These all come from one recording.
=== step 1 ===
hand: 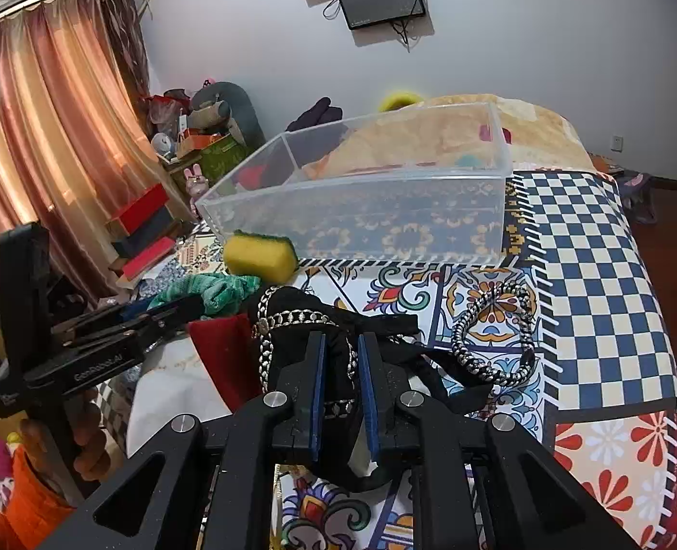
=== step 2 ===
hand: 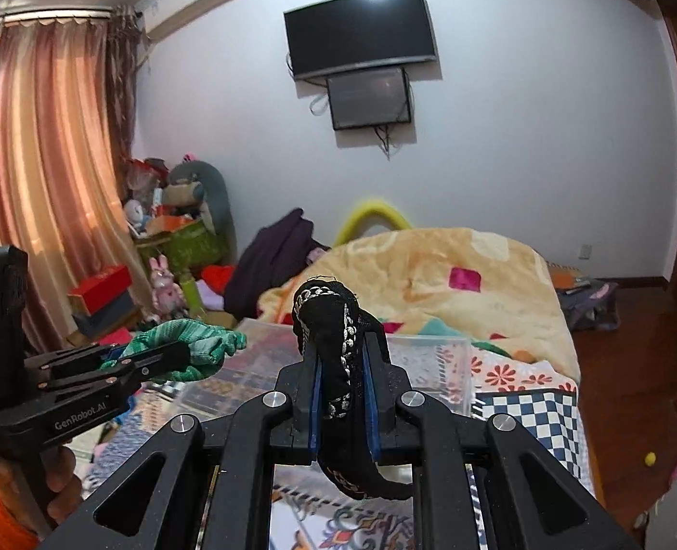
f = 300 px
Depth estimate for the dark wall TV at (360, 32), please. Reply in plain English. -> The distance from the camera to the dark wall TV at (360, 32) comes out to 42.5 inches.
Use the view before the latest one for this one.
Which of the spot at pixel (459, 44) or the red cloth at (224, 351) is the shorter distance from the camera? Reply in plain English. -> Of the spot at pixel (459, 44) and the red cloth at (224, 351), the lower depth value goes to the red cloth at (224, 351).
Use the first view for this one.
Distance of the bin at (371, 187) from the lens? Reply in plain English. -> The z-distance from the camera to the bin at (371, 187) is 6.8 inches.
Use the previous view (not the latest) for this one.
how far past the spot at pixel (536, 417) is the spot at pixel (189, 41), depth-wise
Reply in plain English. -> The distance from the camera to the spot at pixel (189, 41) minus the distance to the spot at pixel (536, 417) comes out to 48.3 inches.
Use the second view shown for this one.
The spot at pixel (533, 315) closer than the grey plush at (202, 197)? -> yes
